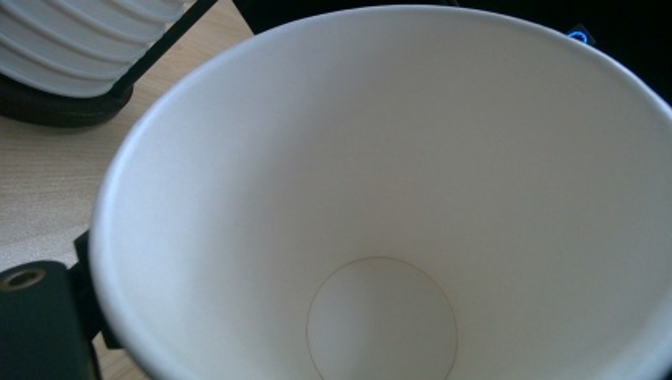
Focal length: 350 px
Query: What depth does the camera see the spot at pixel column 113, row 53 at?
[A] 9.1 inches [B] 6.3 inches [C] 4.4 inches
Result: [B] 6.3 inches
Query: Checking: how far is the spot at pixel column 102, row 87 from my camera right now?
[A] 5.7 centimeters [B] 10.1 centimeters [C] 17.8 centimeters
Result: [C] 17.8 centimeters
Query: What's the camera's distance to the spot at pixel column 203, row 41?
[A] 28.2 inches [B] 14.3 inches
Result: [B] 14.3 inches
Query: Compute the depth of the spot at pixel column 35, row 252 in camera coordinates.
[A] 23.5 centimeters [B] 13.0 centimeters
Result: [B] 13.0 centimeters
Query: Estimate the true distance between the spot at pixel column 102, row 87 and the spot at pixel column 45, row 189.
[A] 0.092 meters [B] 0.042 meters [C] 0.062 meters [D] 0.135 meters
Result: [C] 0.062 meters
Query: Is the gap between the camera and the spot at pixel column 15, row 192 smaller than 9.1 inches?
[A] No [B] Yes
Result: [B] Yes
